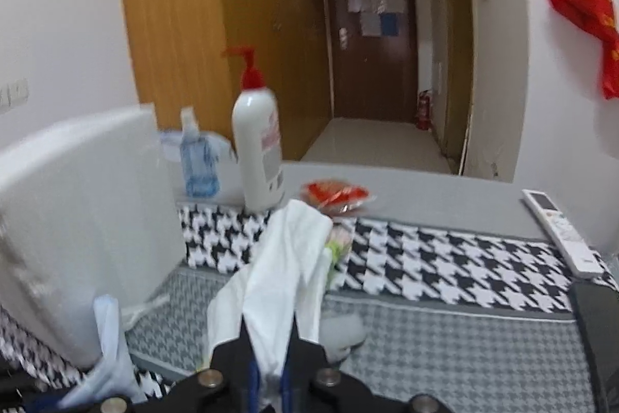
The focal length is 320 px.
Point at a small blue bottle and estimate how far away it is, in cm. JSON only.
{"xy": [196, 152], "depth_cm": 41.9}
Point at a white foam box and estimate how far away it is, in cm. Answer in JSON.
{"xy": [67, 217], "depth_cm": 18.3}
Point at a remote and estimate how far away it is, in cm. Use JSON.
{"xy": [537, 198], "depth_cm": 32.4}
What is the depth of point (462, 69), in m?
1.910
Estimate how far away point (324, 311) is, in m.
0.250
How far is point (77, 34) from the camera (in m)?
1.036
